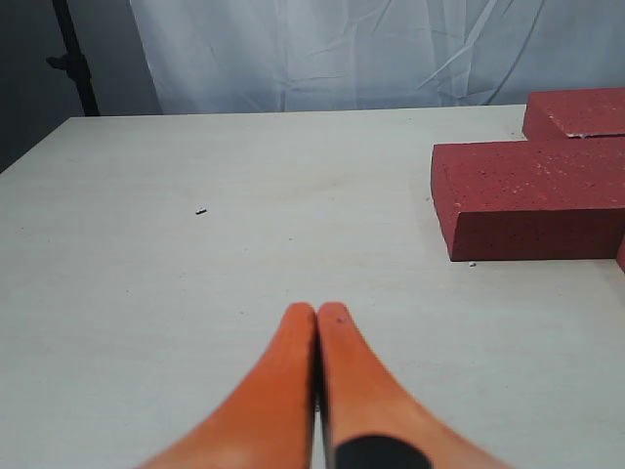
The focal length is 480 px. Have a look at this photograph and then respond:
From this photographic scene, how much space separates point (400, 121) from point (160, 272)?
37.5 centimetres

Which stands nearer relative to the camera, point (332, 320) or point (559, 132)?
point (332, 320)

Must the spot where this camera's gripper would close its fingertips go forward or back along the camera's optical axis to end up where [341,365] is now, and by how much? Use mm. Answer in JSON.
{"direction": "back", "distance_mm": 34}

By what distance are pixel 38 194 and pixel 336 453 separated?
0.56 meters

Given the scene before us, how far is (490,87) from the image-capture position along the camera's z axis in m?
0.70

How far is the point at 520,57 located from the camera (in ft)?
2.21

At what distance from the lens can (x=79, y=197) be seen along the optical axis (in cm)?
52.0

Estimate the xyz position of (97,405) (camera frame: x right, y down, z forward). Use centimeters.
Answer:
(-13.5, 12.1, 30.6)

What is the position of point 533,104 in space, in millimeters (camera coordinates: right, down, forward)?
(253, -124, 553)

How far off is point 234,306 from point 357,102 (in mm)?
447

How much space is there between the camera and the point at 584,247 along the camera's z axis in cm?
38.5

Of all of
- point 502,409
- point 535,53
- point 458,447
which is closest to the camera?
point 458,447

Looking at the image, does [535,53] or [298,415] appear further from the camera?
[535,53]

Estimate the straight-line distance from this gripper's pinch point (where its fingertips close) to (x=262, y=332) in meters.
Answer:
0.24

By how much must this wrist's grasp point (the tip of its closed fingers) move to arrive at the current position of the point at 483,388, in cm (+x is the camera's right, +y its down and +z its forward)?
(10.5, 7.6, 18.0)

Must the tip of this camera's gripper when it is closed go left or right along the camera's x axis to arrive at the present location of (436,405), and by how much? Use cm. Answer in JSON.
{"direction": "right", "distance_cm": 7.3}

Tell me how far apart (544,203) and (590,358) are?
0.12 m

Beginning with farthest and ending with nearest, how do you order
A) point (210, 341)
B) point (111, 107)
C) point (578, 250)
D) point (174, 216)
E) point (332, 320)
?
point (111, 107) → point (174, 216) → point (578, 250) → point (210, 341) → point (332, 320)

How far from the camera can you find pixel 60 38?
0.74m

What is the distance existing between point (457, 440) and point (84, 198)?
525 mm

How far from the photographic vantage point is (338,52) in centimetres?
68.6

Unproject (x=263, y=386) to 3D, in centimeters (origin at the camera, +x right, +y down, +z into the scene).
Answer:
(-0.8, 2.9, 8.0)

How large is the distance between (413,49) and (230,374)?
52.8cm

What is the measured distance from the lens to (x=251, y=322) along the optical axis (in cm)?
35.5

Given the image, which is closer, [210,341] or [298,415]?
[298,415]

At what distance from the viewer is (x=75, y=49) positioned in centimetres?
72.9

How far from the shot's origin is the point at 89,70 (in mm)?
754
